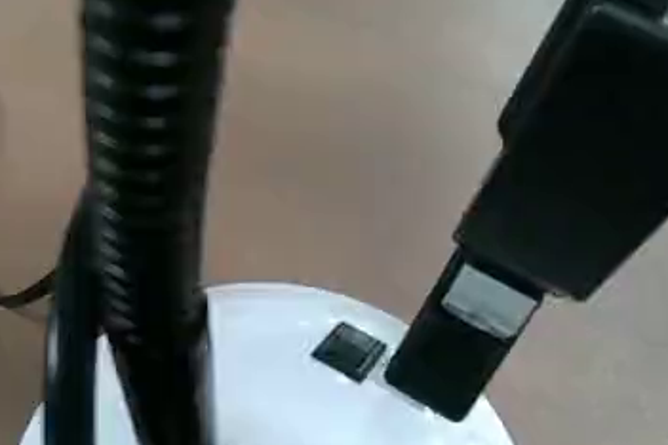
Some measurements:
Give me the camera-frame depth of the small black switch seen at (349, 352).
0.227 m
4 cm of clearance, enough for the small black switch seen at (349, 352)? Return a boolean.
true
